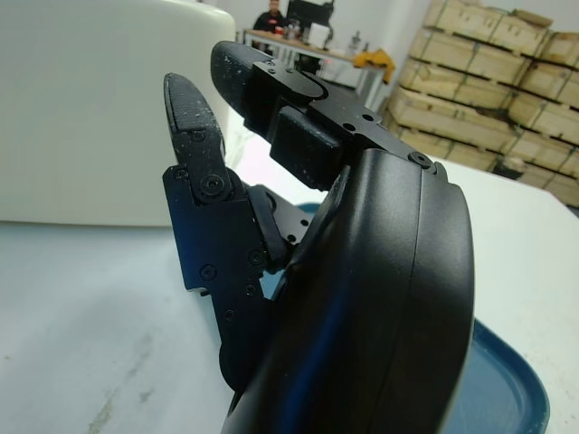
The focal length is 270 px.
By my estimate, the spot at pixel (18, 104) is 16.2cm from the camera.
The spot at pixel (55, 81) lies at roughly 16.0cm from the camera.
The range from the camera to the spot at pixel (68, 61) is 15.5cm.
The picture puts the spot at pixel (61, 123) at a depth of 17.4cm.
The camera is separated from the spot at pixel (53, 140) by 18.0cm.
